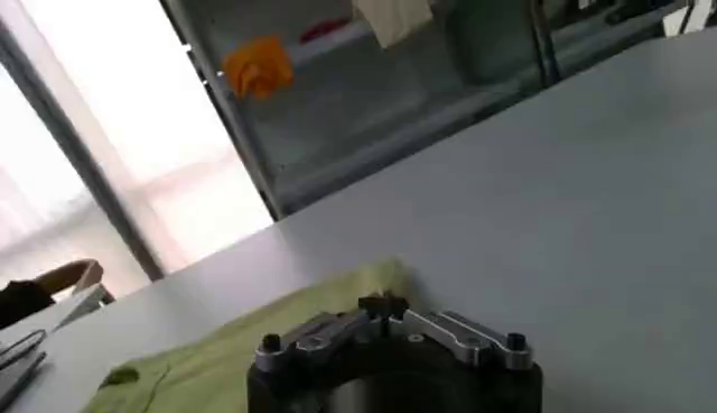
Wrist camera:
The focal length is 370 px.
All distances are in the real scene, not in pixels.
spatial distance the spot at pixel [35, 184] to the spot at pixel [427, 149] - 68.8 inches
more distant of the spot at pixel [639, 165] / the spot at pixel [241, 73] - the spot at pixel [241, 73]
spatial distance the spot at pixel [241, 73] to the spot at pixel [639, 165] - 39.0 inches
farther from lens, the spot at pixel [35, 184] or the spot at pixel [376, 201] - the spot at pixel [35, 184]
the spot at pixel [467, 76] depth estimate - 61.1 inches
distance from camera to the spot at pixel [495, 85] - 51.8 inches
